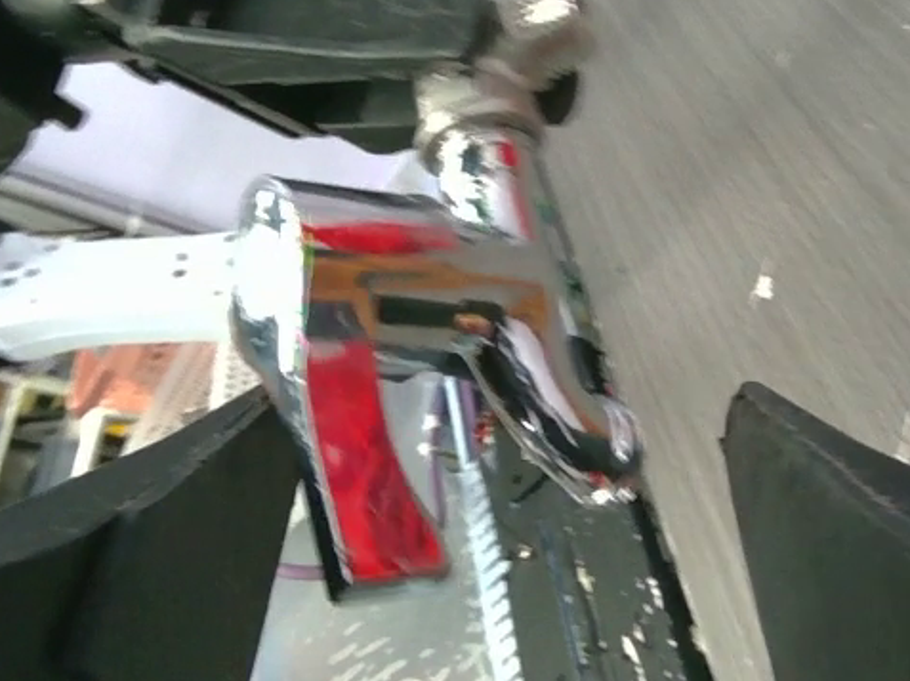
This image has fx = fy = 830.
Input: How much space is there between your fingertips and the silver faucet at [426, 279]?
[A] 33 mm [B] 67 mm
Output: A
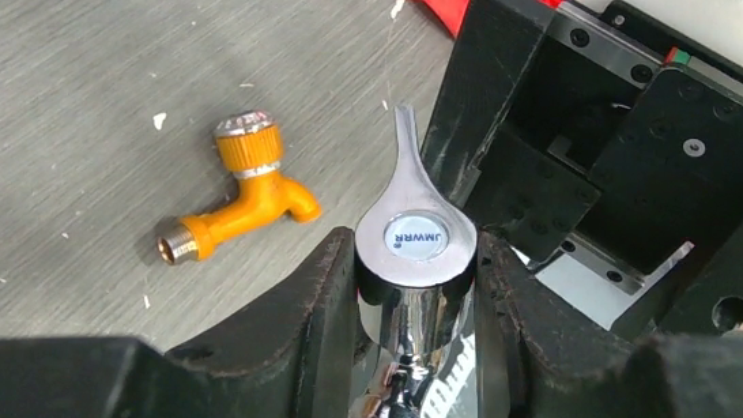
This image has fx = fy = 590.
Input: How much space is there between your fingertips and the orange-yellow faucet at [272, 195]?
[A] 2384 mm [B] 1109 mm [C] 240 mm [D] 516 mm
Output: C
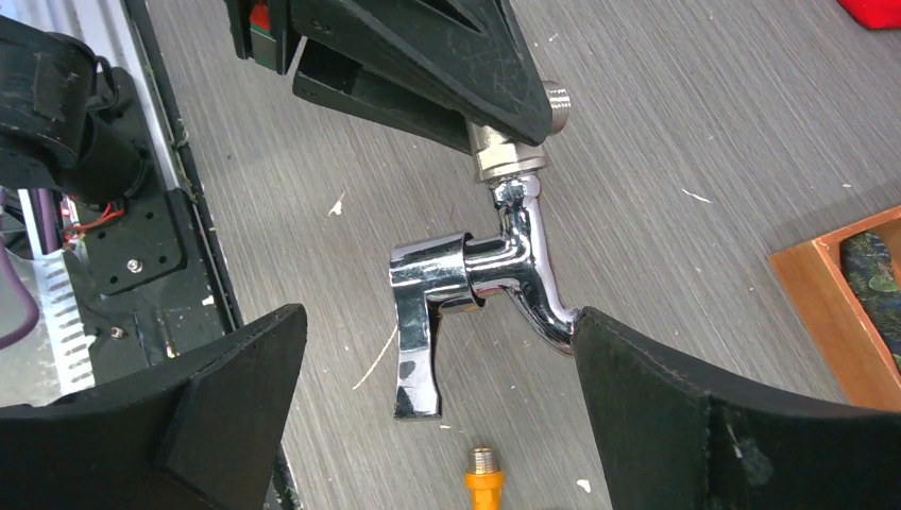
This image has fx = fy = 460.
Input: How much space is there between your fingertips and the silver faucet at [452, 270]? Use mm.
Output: 16 mm
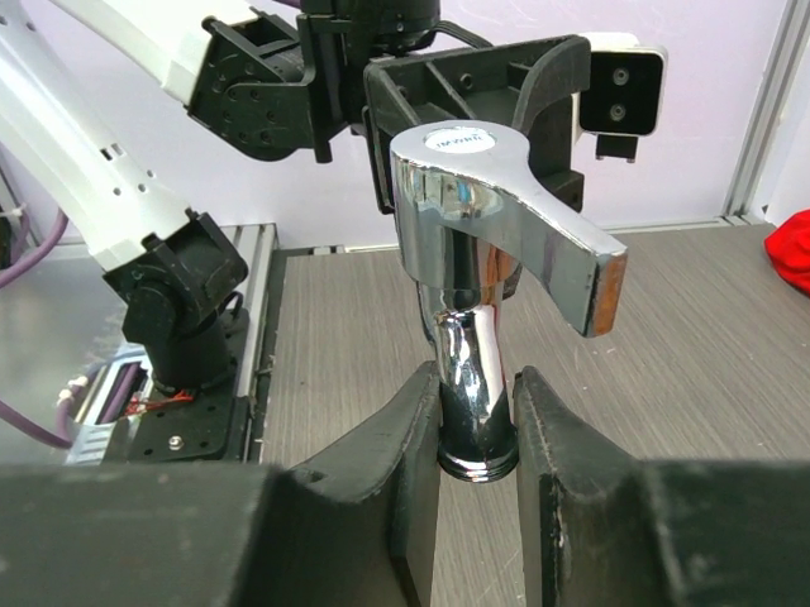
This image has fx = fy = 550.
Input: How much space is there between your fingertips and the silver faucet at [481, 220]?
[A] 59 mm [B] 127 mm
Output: A
